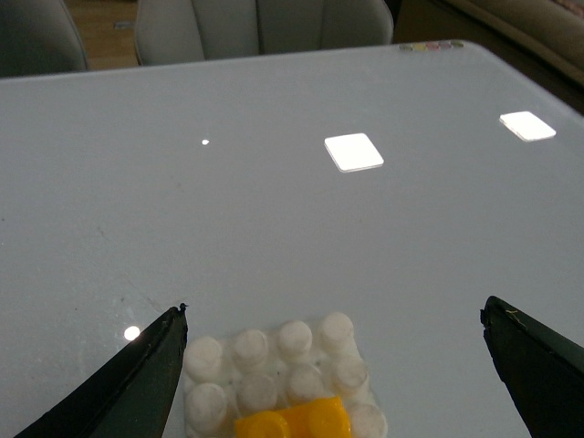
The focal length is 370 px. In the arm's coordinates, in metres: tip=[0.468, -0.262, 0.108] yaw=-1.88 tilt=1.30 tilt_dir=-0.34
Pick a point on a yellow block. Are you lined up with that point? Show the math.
Yellow block: pixel (292, 422)
Where the gripper would land if it went straight down: (277, 426)
Offset right in the image ≈ 0.008 m
Offset up in the image ≈ 0.004 m
Image right, in the arm's axes = (cos(yaw), sin(yaw)) = (cos(-1.88), sin(-1.88)) = (-0.304, -0.953)
Image up, in the arm's axes = (-sin(yaw), cos(yaw)) = (0.953, -0.304)
Move = offset right × image right + offset up × image up = 0.008 × (-0.304, -0.953) + 0.004 × (0.953, -0.304) = (0.001, -0.009) m
Goal = tip + move = (0.468, -0.262) + (0.001, -0.009) = (0.469, -0.271) m
Distance to move = √(0.001² + (-0.009)²) = 0.009 m
Lined up (within 0.02 m)? 0.009 < 0.02, so yes
